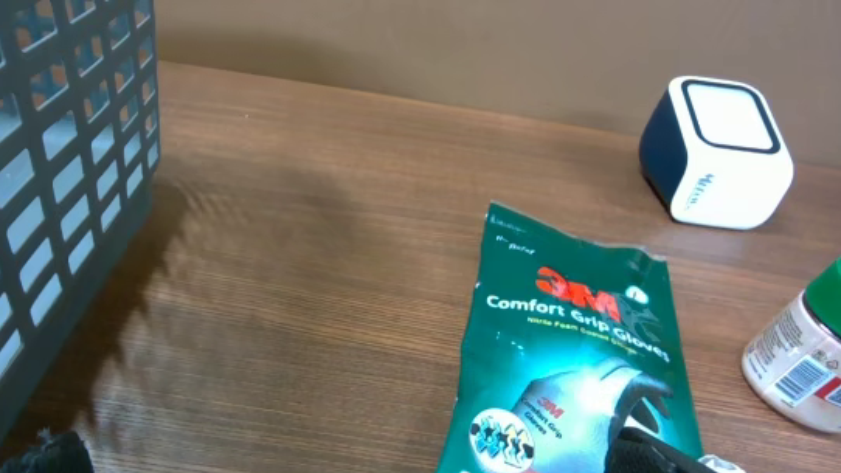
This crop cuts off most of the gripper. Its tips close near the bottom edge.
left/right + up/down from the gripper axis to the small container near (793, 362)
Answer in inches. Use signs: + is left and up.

[-9.6, -3.5]

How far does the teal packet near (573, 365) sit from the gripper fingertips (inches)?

8.6

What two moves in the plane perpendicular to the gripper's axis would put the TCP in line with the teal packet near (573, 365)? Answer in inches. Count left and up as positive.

[-4.8, -3.6]

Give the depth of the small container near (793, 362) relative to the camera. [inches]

10.8

